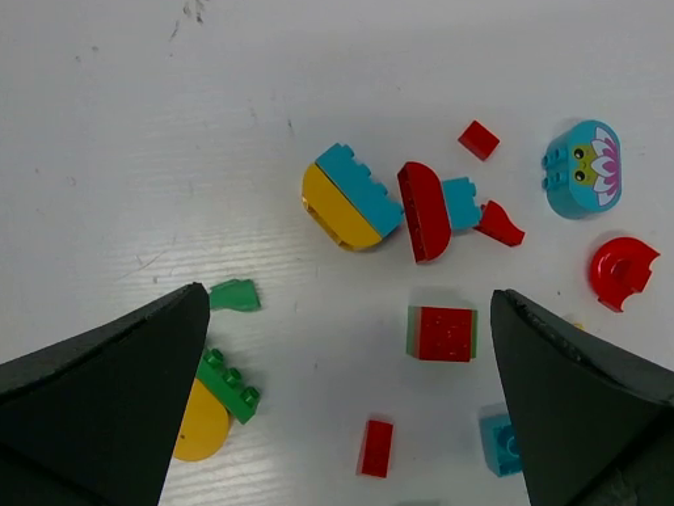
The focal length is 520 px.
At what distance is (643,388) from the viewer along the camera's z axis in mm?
76

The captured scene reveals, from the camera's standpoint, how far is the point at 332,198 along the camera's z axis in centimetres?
31.4

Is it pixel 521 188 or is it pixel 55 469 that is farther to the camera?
pixel 521 188

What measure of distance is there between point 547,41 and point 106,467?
390mm

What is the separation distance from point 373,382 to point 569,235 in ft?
0.568

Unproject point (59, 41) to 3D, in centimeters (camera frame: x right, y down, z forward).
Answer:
(-18.2, -13.9, 34.1)

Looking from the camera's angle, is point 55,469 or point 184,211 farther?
point 184,211

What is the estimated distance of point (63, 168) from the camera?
33.4cm

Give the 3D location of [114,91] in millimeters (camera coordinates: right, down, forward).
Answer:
(-146, -107, 341)

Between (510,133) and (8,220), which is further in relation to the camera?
(510,133)

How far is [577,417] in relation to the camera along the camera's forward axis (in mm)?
88

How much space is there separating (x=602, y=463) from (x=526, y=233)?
293mm

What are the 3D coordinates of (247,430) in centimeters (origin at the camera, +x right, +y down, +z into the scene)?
(-5.6, 11.1, 32.9)

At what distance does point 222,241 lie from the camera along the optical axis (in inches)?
13.29

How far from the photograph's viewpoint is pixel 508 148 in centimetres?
35.8

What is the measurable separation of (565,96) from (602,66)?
0.041 metres

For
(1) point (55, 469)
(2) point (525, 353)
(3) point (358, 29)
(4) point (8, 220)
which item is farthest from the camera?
(3) point (358, 29)

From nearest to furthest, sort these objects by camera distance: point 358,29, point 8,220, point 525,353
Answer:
point 525,353, point 8,220, point 358,29

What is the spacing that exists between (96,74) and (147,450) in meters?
0.300

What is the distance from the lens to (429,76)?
359 mm

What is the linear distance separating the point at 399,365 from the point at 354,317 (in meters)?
0.043

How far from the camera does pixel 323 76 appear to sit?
35.2cm

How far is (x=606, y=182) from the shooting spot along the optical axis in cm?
32.9
